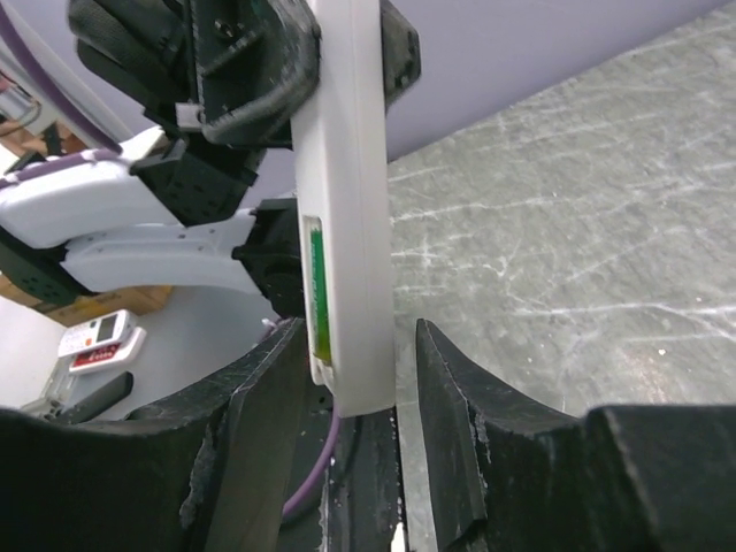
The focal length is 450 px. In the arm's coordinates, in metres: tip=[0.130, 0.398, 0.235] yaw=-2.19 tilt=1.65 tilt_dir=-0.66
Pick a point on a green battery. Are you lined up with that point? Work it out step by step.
Green battery: at (320, 315)
Going straight down, the gripper lands at: (360, 329)
Offset right in the picture ≈ -0.010 m
Offset up in the picture ≈ 0.002 m
Picture right, in the arm's axes = (cos(yaw), sin(yaw)) = (cos(-2.19), sin(-2.19)) = (-0.580, -0.814)
Picture up, in the arm's axes = (-sin(yaw), cos(yaw)) = (0.814, -0.580)
Move = offset right × picture right + offset up × picture up = -0.010 × (-0.580, -0.814) + 0.002 × (0.814, -0.580) = (0.007, 0.007) m
Target = tip + move = (0.130, 0.398) + (0.007, 0.007) = (0.137, 0.405) m
Distance to move = √(0.007² + 0.007²) = 0.010 m
Lined up (within 0.02 m)? 0.010 < 0.02, so yes
